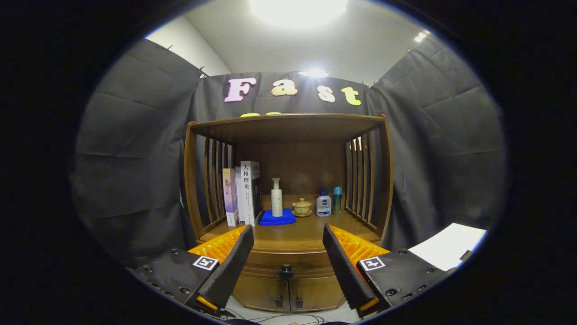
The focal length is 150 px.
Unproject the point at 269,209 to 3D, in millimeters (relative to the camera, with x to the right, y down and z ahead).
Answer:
(-99, 212, 638)

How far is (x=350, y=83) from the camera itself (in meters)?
1.06

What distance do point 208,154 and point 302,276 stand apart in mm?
518

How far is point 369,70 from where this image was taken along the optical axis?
4.065 ft

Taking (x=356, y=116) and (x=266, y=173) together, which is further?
(x=266, y=173)

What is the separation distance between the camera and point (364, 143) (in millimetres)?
460

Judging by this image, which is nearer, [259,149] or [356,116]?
[356,116]

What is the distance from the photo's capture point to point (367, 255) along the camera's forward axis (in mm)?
74

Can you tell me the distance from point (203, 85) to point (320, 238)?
145.3cm

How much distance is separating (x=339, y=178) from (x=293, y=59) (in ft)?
6.23

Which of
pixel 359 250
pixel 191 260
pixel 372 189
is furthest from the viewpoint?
pixel 372 189

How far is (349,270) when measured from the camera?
6.2cm

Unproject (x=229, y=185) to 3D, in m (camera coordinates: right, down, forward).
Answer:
(-0.207, 0.063, 0.457)

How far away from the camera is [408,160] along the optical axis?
82.2 cm

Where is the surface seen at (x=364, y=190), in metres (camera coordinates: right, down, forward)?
(0.246, 0.086, 0.456)

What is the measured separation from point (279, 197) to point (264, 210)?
132 mm

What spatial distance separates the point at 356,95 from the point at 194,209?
1.38m

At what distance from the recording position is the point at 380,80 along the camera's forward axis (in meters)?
1.00

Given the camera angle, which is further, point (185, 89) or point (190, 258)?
point (185, 89)

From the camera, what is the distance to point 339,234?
117 mm

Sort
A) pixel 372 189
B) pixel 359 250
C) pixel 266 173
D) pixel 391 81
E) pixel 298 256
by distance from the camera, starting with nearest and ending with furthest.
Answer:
pixel 359 250 < pixel 298 256 < pixel 372 189 < pixel 266 173 < pixel 391 81

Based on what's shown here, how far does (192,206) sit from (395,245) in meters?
1.23

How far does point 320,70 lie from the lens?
1459mm
